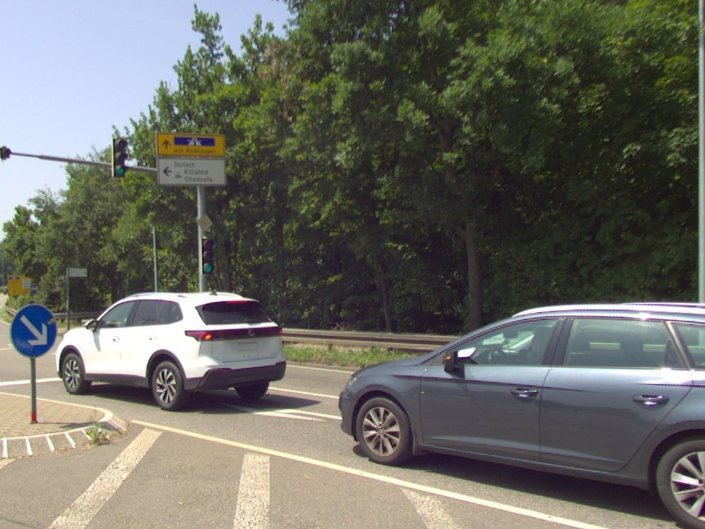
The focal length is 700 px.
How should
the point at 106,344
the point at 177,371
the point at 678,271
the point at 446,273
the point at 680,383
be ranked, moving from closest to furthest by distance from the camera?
the point at 680,383
the point at 177,371
the point at 106,344
the point at 678,271
the point at 446,273

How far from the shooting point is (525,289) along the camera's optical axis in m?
17.7

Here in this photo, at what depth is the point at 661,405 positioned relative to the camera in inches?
196

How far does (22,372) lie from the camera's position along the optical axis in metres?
14.3

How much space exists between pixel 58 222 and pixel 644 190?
32857 mm

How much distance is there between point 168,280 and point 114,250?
4.49 metres

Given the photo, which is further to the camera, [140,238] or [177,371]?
[140,238]

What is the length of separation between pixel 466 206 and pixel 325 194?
25.0 feet

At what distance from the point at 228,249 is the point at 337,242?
426cm

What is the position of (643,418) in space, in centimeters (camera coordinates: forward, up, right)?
(500, -101, 191)

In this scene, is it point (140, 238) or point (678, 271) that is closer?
point (678, 271)

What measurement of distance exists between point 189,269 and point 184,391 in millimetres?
24507

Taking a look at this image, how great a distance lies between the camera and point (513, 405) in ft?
18.4

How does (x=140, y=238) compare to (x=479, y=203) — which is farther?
(x=140, y=238)

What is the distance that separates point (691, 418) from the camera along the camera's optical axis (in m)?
4.85

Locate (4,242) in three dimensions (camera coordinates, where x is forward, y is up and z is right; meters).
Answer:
(56.95, 1.98, -30.05)

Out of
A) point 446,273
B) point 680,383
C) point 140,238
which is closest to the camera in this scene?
point 680,383

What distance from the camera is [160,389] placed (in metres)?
9.66

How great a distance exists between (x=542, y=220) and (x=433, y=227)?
10.4 ft

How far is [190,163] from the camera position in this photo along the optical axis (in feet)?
70.6

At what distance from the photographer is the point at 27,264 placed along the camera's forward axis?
53741mm

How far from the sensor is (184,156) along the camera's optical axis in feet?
75.9

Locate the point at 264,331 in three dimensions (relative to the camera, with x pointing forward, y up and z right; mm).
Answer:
(9957, -939, -1271)
